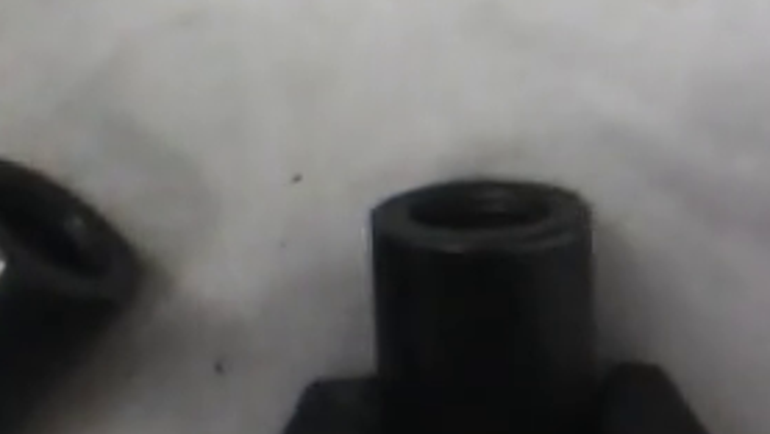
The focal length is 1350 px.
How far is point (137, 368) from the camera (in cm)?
11.8
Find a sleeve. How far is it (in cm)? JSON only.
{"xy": [485, 318], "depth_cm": 10.4}
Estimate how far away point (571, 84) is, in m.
0.114
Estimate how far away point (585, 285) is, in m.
0.109
